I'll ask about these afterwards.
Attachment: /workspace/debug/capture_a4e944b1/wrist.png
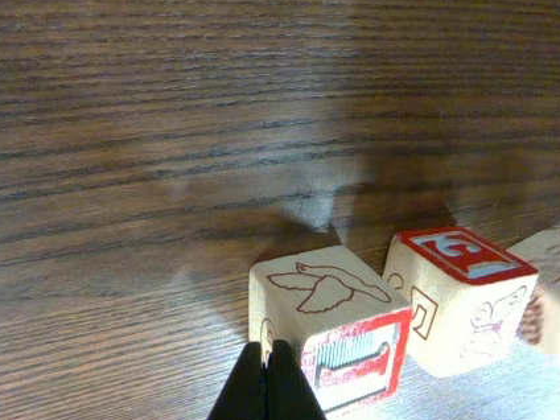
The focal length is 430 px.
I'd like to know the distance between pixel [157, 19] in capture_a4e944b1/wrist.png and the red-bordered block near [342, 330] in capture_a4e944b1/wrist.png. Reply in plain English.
Somewhere around 0.073 m.
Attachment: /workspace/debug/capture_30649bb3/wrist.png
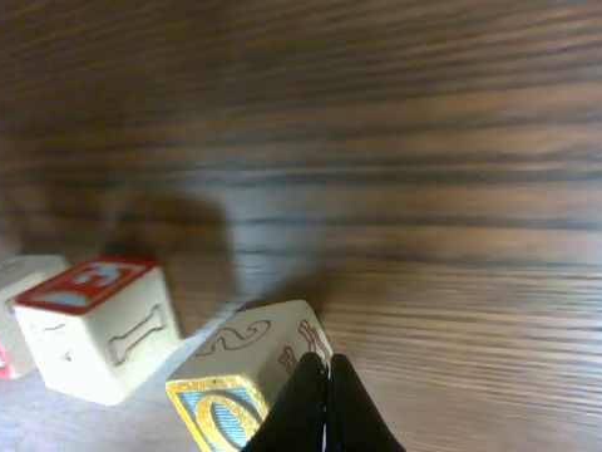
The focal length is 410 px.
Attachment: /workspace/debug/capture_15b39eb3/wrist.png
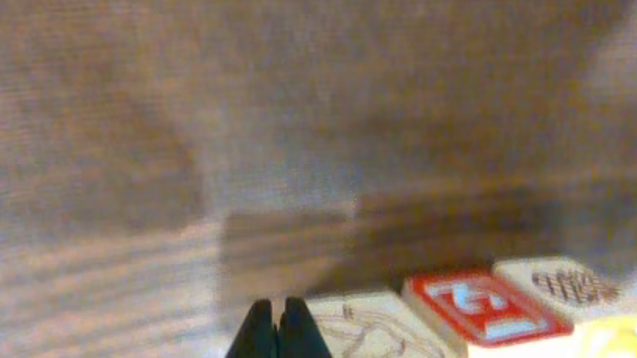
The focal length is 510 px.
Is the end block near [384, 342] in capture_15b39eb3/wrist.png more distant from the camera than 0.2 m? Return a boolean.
false
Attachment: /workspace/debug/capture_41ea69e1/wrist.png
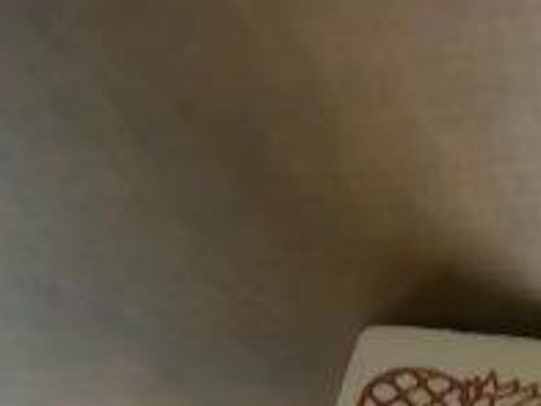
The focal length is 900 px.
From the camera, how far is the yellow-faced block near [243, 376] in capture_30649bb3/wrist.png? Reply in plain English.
The camera is 0.089 m from the yellow-faced block near [243, 376] in capture_30649bb3/wrist.png.
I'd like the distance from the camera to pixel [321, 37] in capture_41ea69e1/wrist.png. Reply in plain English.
Looks like 0.095 m.
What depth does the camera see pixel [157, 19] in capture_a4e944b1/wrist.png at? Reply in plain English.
0.081 m, roughly.
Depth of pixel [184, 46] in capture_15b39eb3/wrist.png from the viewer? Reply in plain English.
I'd estimate 0.098 m.
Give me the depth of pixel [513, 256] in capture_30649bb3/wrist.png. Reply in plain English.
About 0.085 m from the camera.
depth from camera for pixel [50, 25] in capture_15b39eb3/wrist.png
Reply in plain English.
That's 0.088 m.
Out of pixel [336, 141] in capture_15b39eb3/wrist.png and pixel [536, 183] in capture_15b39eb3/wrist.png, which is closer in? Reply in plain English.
Pixel [336, 141] in capture_15b39eb3/wrist.png.
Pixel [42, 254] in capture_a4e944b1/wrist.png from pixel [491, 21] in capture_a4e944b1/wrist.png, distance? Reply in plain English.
roughly 0.126 m
